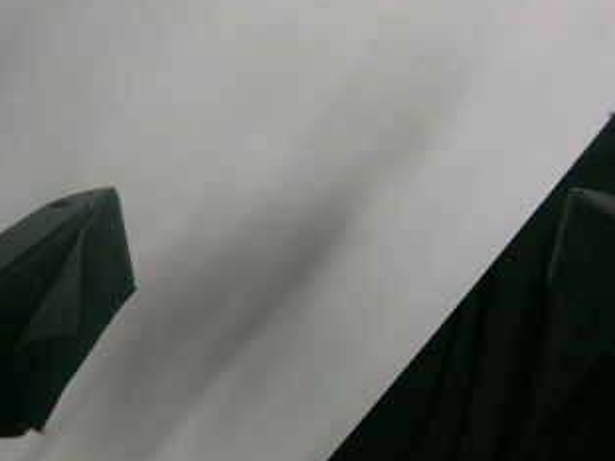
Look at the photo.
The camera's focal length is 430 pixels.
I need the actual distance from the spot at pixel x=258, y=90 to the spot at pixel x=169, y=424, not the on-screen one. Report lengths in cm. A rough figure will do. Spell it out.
eleven centimetres
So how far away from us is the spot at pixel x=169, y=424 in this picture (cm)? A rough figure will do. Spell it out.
fifteen centimetres
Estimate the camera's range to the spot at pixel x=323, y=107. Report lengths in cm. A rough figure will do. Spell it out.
thirteen centimetres
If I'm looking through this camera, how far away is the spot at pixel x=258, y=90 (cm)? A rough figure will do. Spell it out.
thirteen centimetres
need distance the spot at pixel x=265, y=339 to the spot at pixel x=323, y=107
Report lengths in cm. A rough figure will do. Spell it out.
eight centimetres
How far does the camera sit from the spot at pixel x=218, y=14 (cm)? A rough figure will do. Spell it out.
twelve centimetres
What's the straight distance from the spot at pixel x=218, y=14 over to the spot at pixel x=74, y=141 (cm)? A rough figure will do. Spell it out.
five centimetres
